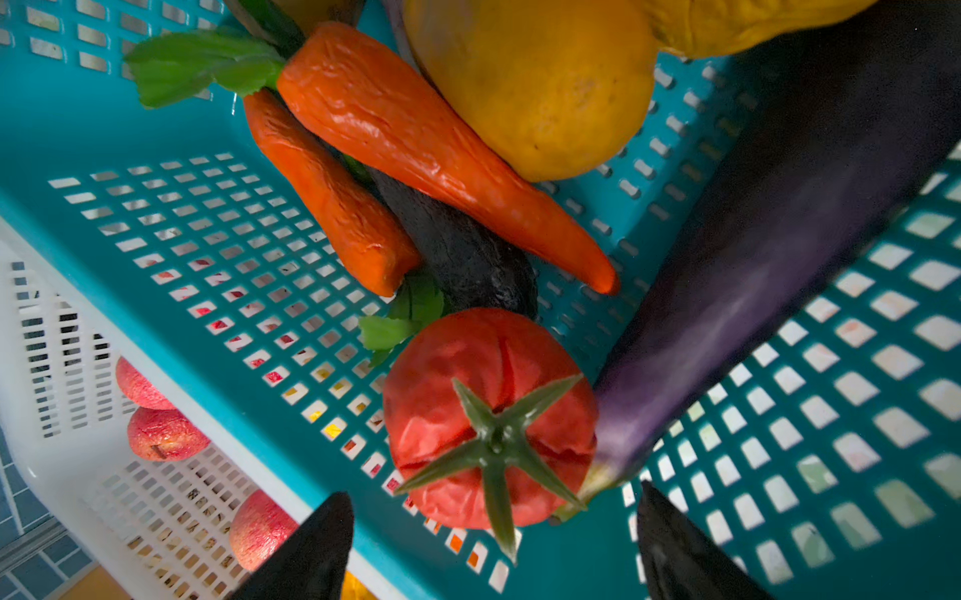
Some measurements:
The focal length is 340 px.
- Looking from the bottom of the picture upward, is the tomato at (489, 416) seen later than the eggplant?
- No.
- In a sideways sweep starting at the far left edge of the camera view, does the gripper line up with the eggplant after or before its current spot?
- After.
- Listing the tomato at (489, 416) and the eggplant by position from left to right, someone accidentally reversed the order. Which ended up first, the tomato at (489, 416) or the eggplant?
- The eggplant.
